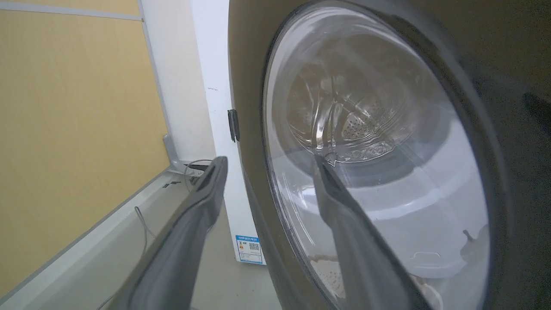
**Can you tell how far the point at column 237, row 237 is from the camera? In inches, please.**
22.9 in

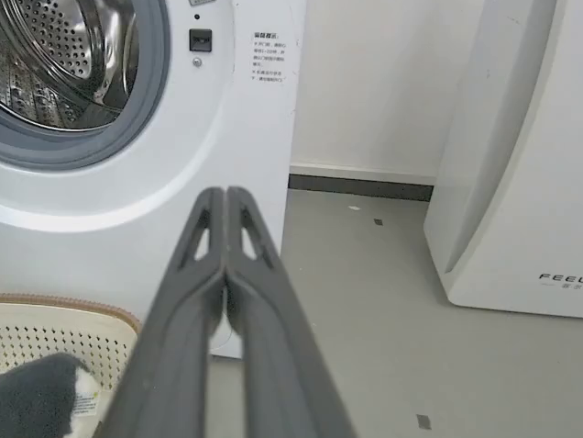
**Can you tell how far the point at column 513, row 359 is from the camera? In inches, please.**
30.2 in

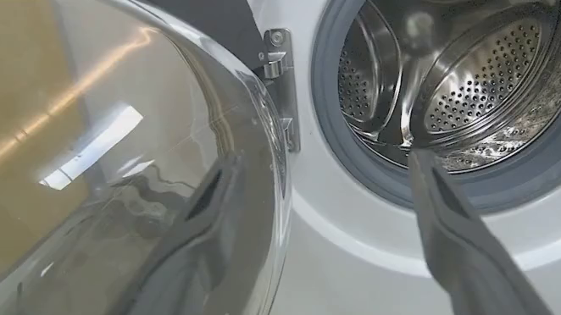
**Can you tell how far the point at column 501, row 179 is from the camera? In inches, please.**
18.5 in

